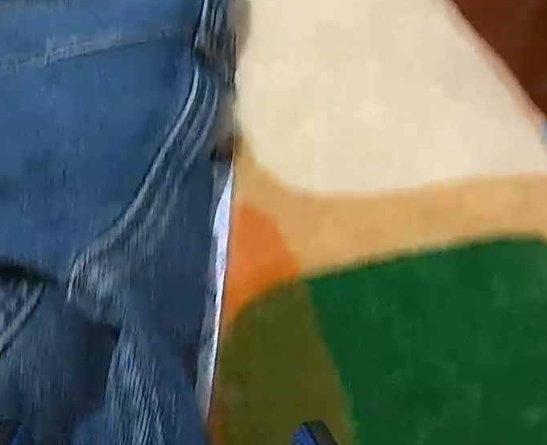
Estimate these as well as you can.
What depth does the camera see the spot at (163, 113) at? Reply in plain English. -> Close to 7.0 in.
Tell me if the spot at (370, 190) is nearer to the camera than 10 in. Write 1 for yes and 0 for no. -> 1
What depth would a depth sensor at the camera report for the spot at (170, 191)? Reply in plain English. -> About 6.6 in.
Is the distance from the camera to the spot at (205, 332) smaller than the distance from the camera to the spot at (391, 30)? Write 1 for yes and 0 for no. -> 1
